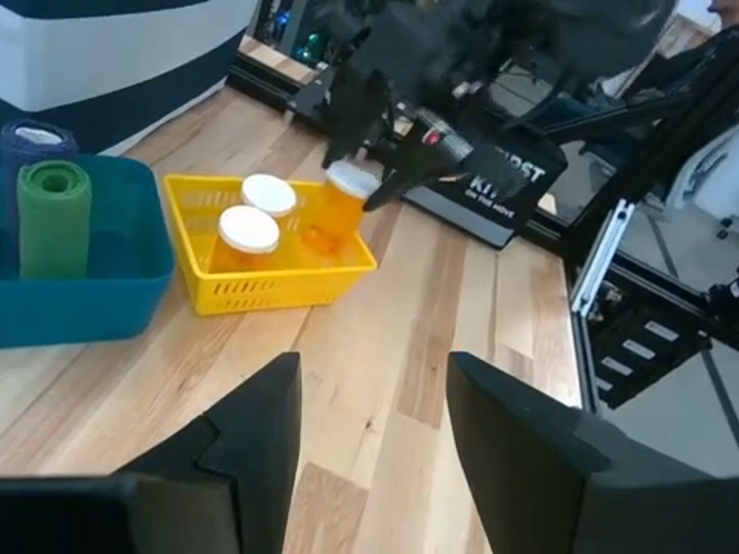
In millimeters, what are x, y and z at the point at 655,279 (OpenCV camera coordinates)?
(401, 3, 728)

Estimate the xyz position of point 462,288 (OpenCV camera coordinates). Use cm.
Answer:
(10.0, 1.3, 55.0)

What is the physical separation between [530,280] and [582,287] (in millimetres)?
64

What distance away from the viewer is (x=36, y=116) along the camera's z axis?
323 millimetres

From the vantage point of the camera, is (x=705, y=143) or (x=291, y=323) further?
(x=705, y=143)

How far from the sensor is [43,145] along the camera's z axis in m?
0.277

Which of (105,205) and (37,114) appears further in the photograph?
(105,205)

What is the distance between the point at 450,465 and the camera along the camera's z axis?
37.7 centimetres

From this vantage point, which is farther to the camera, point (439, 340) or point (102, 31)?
point (439, 340)

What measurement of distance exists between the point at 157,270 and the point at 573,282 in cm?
53.0

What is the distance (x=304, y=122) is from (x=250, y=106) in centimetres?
7.3

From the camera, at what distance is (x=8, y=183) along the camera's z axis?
0.289 meters

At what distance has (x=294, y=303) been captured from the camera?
0.410 m

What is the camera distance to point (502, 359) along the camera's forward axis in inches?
19.37

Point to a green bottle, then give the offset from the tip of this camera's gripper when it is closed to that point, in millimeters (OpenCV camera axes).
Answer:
[53, 216], offset (-176, -54, 151)

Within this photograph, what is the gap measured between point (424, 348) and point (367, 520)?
174 mm

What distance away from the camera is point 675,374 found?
2392 millimetres

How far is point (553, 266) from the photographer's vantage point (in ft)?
2.212
